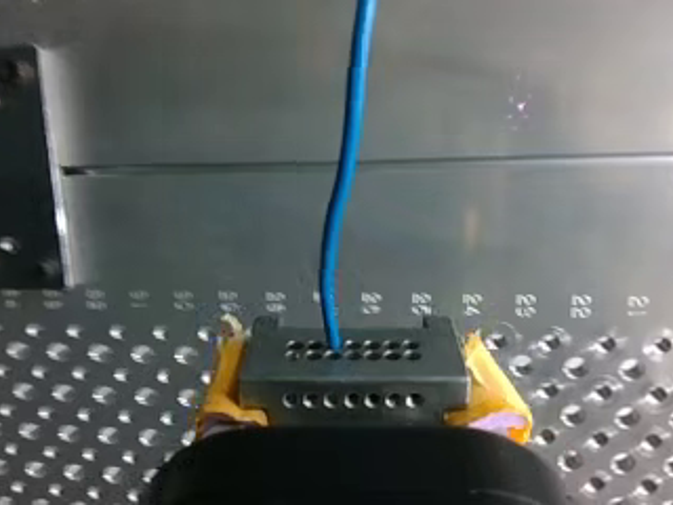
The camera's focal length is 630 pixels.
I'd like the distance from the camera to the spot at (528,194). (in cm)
The spot at (528,194) sits about 23.5 centimeters away.
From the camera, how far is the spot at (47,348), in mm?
Estimated at 284 millimeters.
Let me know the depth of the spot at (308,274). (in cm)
Maybe 25.6 centimeters.
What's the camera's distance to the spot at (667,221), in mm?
Close to 228 millimeters.
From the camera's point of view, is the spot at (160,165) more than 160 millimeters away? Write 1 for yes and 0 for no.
1
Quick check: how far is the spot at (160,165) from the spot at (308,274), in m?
Around 0.074 meters, point to point.
